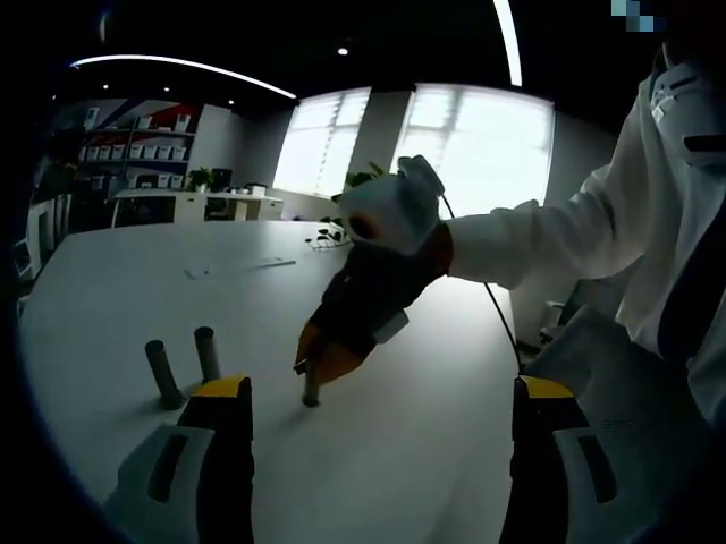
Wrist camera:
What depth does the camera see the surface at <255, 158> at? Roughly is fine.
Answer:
about 4.09 m
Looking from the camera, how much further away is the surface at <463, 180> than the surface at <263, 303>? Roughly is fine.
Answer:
about 1.98 m
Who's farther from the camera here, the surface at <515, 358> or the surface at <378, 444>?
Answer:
the surface at <515, 358>
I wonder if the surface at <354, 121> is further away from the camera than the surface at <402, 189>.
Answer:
yes
